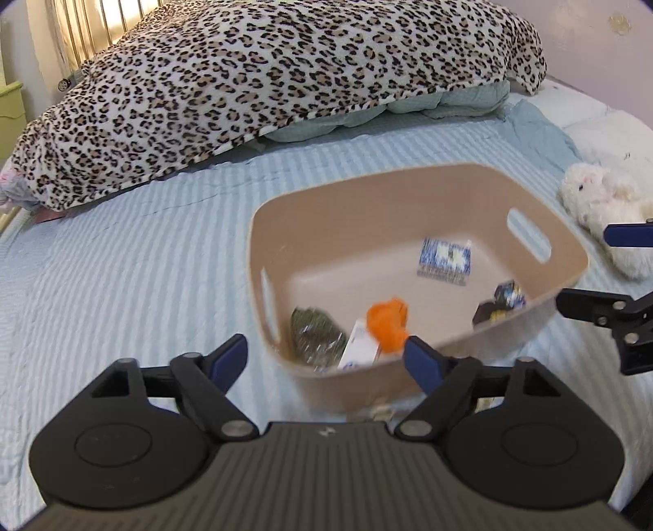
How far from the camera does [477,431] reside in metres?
0.054

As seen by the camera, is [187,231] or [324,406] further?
[187,231]

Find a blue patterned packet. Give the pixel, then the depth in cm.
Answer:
(445,257), 35.0 cm

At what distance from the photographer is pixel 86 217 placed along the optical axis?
20.81 inches

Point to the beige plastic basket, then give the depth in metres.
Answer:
(469,192), 0.347 metres

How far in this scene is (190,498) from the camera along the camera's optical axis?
0.037 metres

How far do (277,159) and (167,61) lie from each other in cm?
33.3

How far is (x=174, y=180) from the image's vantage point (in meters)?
0.561

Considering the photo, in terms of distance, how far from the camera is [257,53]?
0.459 metres

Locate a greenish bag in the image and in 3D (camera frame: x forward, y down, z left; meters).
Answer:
[316, 335], at (0.294, 0.067, 0.010)

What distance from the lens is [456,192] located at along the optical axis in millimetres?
348

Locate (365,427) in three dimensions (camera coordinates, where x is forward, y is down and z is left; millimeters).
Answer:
(60, 36, -8)

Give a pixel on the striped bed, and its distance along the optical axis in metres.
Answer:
[135, 262], 0.409 metres

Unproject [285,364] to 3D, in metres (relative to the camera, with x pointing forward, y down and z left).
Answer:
(0.172, 0.057, 0.025)

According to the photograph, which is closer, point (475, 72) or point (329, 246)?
point (329, 246)

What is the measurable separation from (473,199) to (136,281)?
0.475 metres

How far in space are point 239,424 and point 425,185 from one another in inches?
13.11

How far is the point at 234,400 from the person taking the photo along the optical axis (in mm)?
265

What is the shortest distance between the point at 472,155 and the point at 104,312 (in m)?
0.705

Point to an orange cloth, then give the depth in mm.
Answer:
[388, 323], 286 mm

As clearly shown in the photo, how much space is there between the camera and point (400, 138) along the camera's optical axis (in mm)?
609

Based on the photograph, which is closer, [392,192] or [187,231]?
[392,192]
